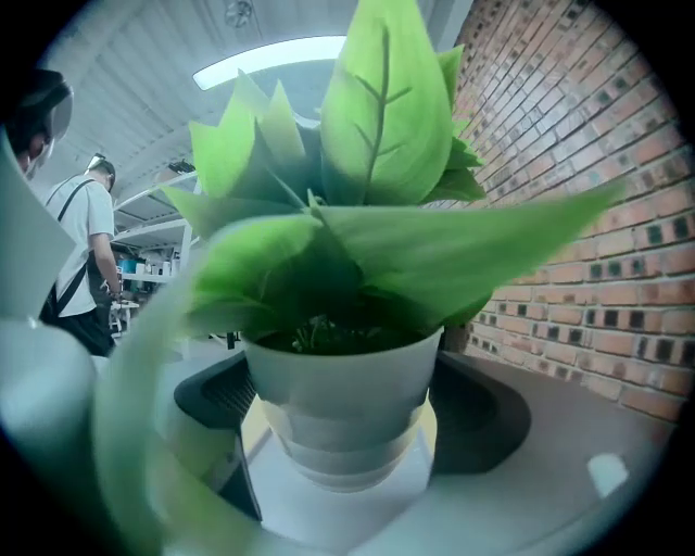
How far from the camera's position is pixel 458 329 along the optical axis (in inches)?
32.13

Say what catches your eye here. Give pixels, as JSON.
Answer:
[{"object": "white pot", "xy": [341, 396]}, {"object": "tray", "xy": [325, 510]}]
